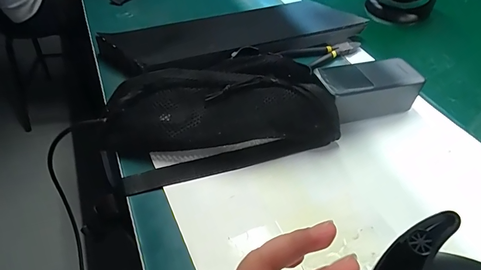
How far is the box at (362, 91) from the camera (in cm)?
40.1
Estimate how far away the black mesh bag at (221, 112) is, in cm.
37.4
